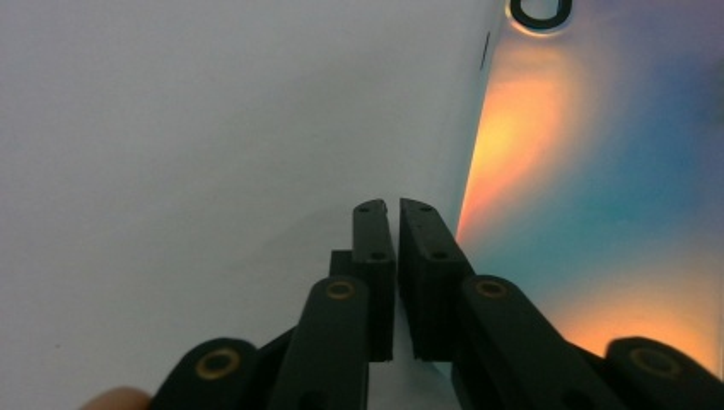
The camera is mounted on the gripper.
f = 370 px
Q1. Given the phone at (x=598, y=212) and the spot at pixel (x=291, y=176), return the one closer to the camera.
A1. the phone at (x=598, y=212)

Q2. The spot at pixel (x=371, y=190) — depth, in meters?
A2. approximately 0.121 m

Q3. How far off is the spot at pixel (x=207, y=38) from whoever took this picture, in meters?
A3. approximately 0.144 m

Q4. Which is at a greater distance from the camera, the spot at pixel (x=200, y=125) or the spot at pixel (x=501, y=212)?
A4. the spot at pixel (x=200, y=125)

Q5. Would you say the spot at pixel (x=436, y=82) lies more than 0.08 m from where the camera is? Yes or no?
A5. yes

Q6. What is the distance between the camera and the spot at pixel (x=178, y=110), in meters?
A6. approximately 0.135 m

